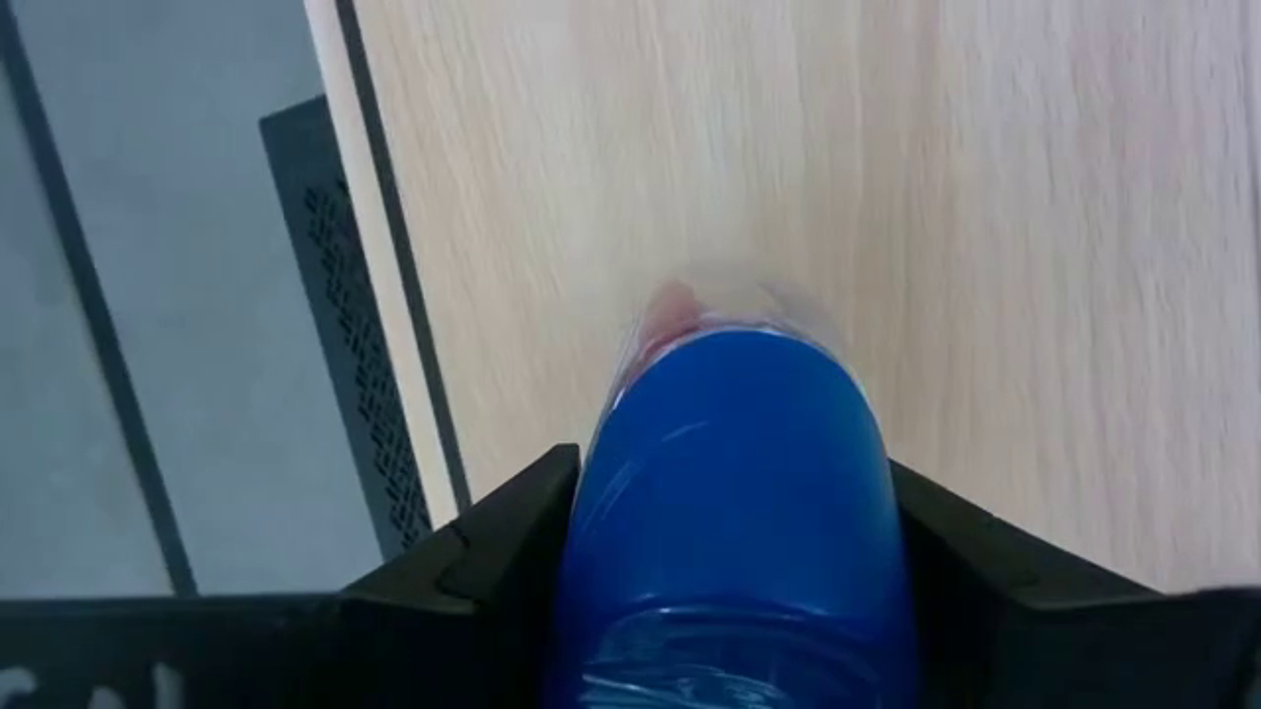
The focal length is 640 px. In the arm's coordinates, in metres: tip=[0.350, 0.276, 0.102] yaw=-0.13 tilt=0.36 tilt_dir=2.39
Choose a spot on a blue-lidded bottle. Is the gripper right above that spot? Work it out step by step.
Blue-lidded bottle: pixel (728, 516)
Where the gripper would land: (696, 472)
Offset right in the image: about 0.012 m
Offset up in the image: about 0.008 m, ignoring height (the point only appears below the landing spot because of the viewpoint)
Image right, in the arm's axes = (cos(yaw), sin(yaw)) = (cos(-0.13), sin(-0.13)) = (0.992, -0.130)
Image up, in the arm's axes = (-sin(yaw), cos(yaw)) = (0.130, 0.992)
Move = offset right * image right + offset up * image up = 0.012 * (0.992, -0.130) + 0.008 * (0.130, 0.992) = (0.013, 0.006) m
New position = tip + move = (0.350, 0.276) + (0.013, 0.006) = (0.363, 0.282) m
Distance to move = sqrt(0.013^2 + 0.006^2) = 0.014 m
Lined up (within 0.02 m)? 0.014 < 0.02, so yes
